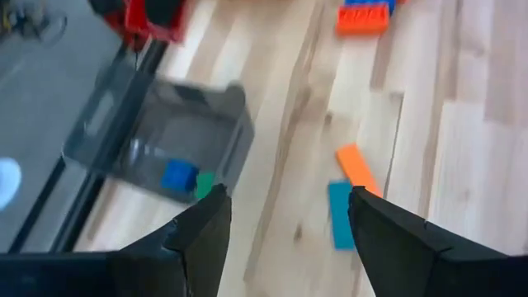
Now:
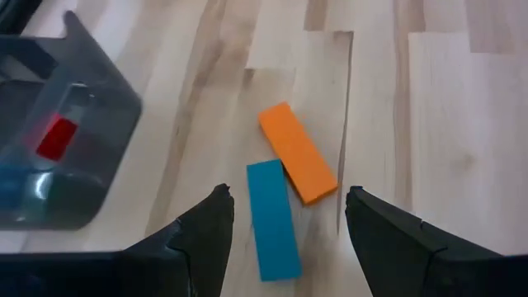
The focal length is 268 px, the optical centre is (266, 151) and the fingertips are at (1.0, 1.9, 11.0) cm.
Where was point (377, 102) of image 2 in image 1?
[414, 150]
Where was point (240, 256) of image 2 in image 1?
[321, 234]
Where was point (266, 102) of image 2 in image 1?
[341, 140]
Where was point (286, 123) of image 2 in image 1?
[355, 157]
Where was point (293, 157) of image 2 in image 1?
[357, 180]
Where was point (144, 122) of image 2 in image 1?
[256, 142]
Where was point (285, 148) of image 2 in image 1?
[353, 174]
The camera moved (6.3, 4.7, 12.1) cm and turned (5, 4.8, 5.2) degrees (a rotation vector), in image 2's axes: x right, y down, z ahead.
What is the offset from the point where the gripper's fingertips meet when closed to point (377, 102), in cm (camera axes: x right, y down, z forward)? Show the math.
In image 1: (414, 150)
Lens distortion: small
Without the rotation = (414, 150) rotated by (-5, -4.8, -5.2) degrees = (386, 161)
Disparity in y = 161 - 102 = 59 px
Pixels from centre = 161 - 151 = 10 px
Depth = (focal length * move down - pixels from centre * move ahead) / disparity = (268 * 4.7 - 10 * 12.1) / 59 = (1259.6 - 121) / 59 = 1138.6 / 59 = 19.3 cm
Right of the camera = (x - centre x) * depth / focal length = (377 - 266) * 19.3 / 268 = 8.0 cm
Down from the camera = (y - centre y) * depth / focal length = (102 - 151) * 19.3 / 268 = -3.5 cm
Offset = (right, down, depth) - fingertips = (8.0, -3.5, 19.3) - (1.0, 1.9, 11.0) = (7.0, -5.4, 8.3) cm
Would the fingertips close on that exact spot? no
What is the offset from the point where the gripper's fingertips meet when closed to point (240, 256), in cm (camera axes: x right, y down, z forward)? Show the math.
In image 1: (321, 234)
Lens distortion: small
Without the rotation = (321, 234) rotated by (-5, -4.8, -5.2) degrees = (308, 254)
Disparity in x = 308 - 240 = 68 px
Pixels from centre = 308 - 266 = 42 px
Depth = (focal length * move right - pixels from centre * move ahead) / disparity = (268 * 6.3 - 42 * 12.1) / 68 = (1688.4 - 508.2) / 68 = 1180.2 / 68 = 17.4 cm
Right of the camera = (x - centre x) * depth / focal length = (240 - 266) * 17.4 / 268 = -1.7 cm
Down from the camera = (y - centre y) * depth / focal length = (256 - 151) * 17.4 / 268 = 6.8 cm
Offset = (right, down, depth) - fingertips = (-1.7, 6.8, 17.4) - (1.0, 1.9, 11.0) = (-2.7, 4.9, 6.4) cm
Would the fingertips close on that exact spot? no
